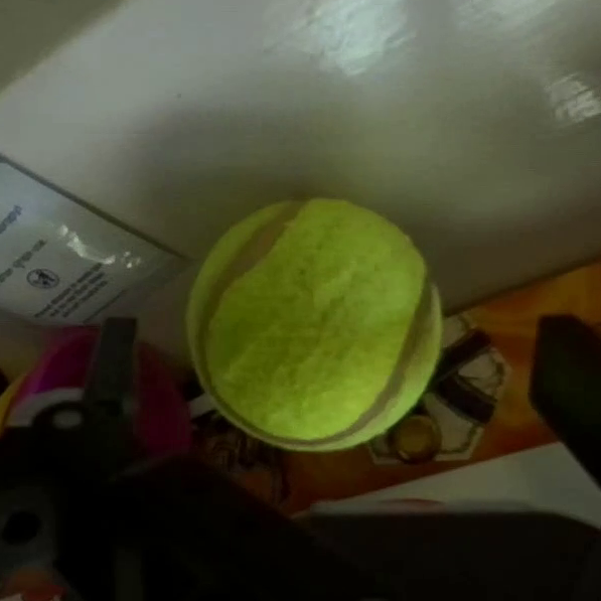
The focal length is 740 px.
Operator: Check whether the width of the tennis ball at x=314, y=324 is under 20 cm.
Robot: yes
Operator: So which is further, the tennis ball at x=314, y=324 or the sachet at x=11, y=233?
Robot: the sachet
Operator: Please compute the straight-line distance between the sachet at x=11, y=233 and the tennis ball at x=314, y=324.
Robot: 8.9 cm
